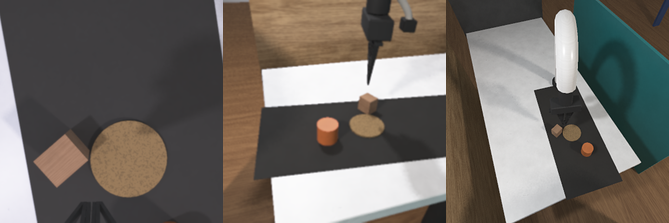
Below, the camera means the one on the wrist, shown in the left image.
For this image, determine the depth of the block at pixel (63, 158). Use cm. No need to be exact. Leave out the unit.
18
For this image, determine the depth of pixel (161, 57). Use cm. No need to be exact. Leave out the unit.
23
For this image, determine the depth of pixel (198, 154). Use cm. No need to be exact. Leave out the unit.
23
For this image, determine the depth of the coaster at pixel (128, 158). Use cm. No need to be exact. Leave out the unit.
22
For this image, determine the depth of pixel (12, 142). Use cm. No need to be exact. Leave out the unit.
22
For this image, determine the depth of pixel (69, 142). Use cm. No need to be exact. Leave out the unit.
18
